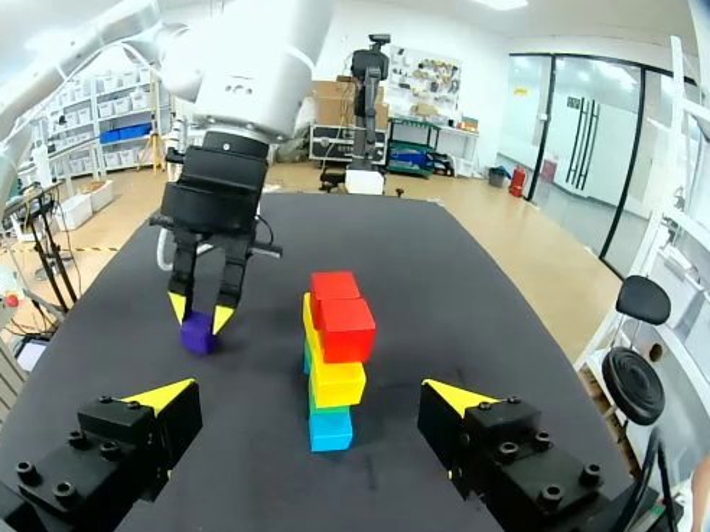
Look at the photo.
Q: What distance separates the spot at pixel (400,384) from the camera?
A: I'd estimate 1 foot.
Q: Where along the depth axis is the spot at pixel (117,162), counting from the camera?
A: The camera is 11 feet from the spot at pixel (117,162).
Q: Can you tell how far the spot at pixel (345,74) is from the camera?
A: I'd say 12 feet.
Q: Along the viewing direction, how far away is the spot at pixel (533,75)?
A: Approximately 11 feet.
